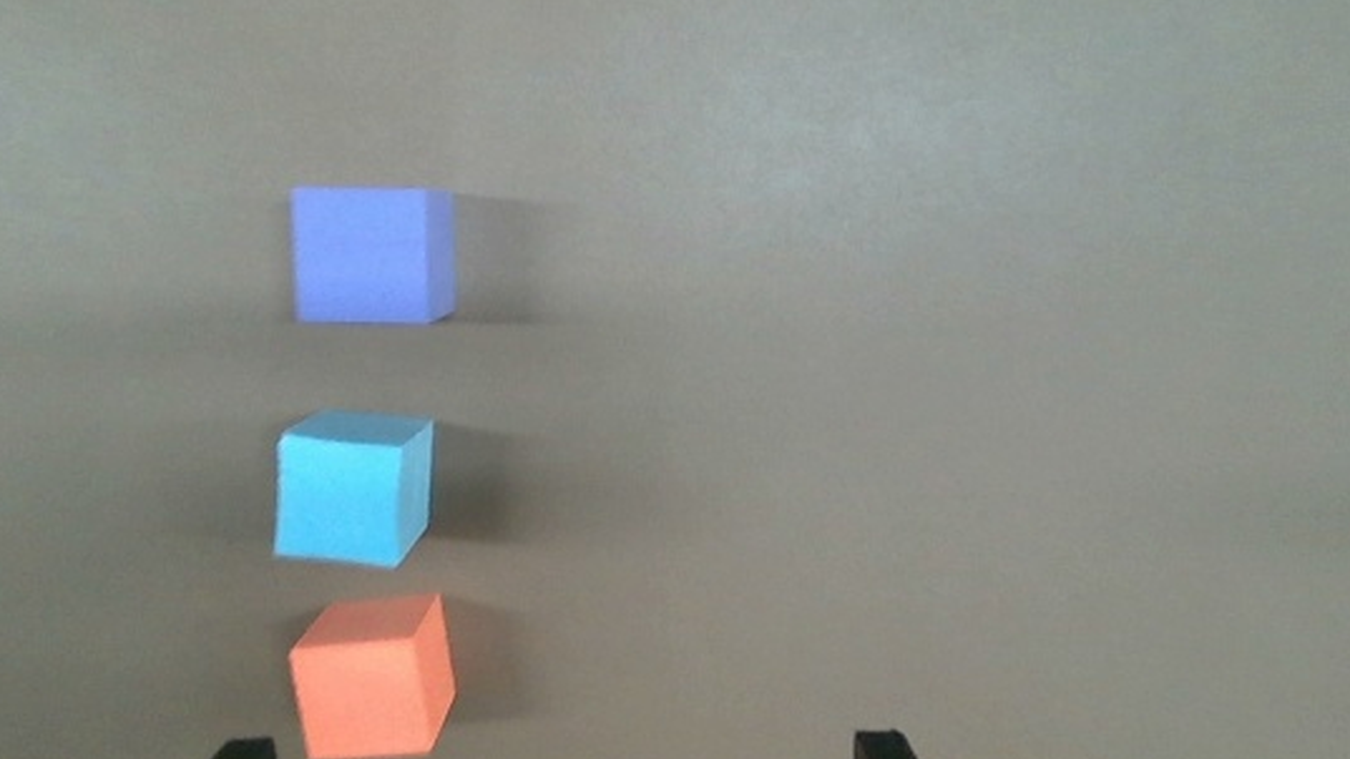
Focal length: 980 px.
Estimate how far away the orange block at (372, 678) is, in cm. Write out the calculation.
Physical size ≈ 7.8 cm
Edge pixels: (365, 602), (380, 757)
Size in pixels = √((380 − 365)² + (757 − 602)²) = 156 px
Depth = focal length × physical size ÷ size in pixels = 980 × 7.8 ÷ 156 = 49.0 cm
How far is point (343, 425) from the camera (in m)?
0.477
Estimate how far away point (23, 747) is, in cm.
54.8
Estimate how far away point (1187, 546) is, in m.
0.509
